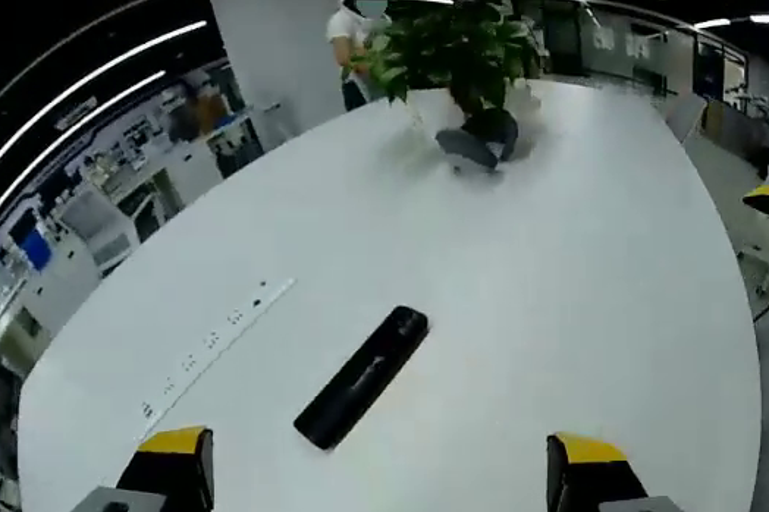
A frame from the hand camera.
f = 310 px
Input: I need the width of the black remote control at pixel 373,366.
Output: About 4.0 centimetres
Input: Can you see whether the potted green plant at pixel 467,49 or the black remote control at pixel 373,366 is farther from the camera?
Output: The potted green plant
